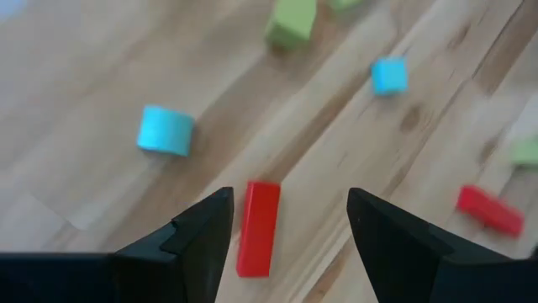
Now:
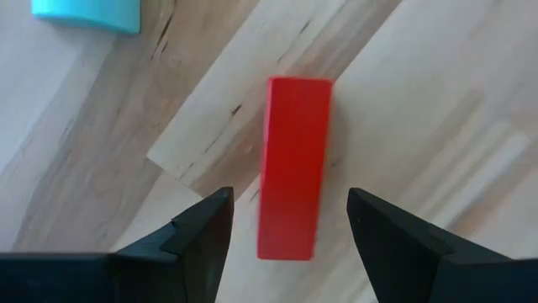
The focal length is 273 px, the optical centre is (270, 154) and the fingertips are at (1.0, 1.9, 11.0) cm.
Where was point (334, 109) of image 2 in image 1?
[280, 198]
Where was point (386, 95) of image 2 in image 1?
[304, 191]
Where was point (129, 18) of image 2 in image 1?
[183, 149]
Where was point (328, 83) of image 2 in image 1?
[279, 187]
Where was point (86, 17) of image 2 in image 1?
[163, 148]
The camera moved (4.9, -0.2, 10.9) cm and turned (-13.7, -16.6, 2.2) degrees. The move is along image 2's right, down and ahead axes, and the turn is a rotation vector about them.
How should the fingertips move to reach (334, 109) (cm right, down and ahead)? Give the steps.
Same point in image 1: (280, 198)
Lens distortion: small
With the camera's turn undone = (280, 198) rotated by (13.7, 16.6, -2.2) degrees = (363, 130)
Parallax in x = 363 - 334 = 29 px
Pixels from centre = 363 - 270 = 93 px
Depth = (focal length * move right - pixels from centre * move ahead) / parallax = (273 * 4.9 - 93 * 10.9) / 29 = (1337.7 - 1013.7) / 29 = 324 / 29 = 11.2 cm
Right of the camera = (x - centre x) * depth / focal length = (334 - 270) * 11.2 / 273 = 2.6 cm
Down from the camera = (y - centre y) * depth / focal length = (109 - 154) * 11.2 / 273 = -1.8 cm
From the fingertips = (right, down, depth) - fingertips = (2.6, -1.8, 11.2) - (1.0, 1.9, 11.0) = (1.6, -3.7, 0.2) cm
Between the fingers? no
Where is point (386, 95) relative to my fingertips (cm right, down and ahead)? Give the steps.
Same point in image 1: (304, 191)
Lens distortion: small
With the camera's turn undone = (304, 191) rotated by (13.7, 16.6, -2.2) degrees = (390, 122)
Parallax in y = 122 - 95 = 27 px
Pixels from centre = 122 - 154 = -32 px
Depth = (focal length * move down - pixels from centre * move ahead) / parallax = (273 * (-0.2) - (-32) * 10.9) / 27 = (-54.6 - (-348.8)) / 27 = 294.2 / 27 = 10.9 cm
Right of the camera = (x - centre x) * depth / focal length = (386 - 270) * 10.9 / 273 = 4.6 cm
Down from the camera = (y - centre y) * depth / focal length = (95 - 154) * 10.9 / 273 = -2.4 cm
From the fingertips = (right, down, depth) - fingertips = (4.6, -2.4, 10.9) - (1.0, 1.9, 11.0) = (3.6, -4.3, -0.1) cm
Between the fingers? no
